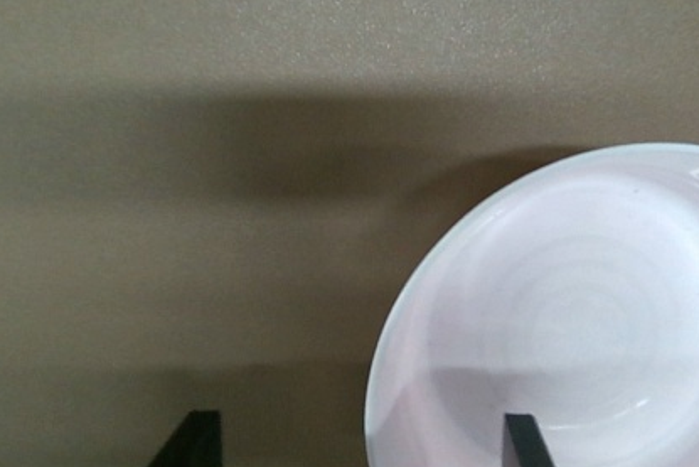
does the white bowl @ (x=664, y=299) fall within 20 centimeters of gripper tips yes
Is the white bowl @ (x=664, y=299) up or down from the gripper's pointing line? up
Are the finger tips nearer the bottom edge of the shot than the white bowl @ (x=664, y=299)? yes
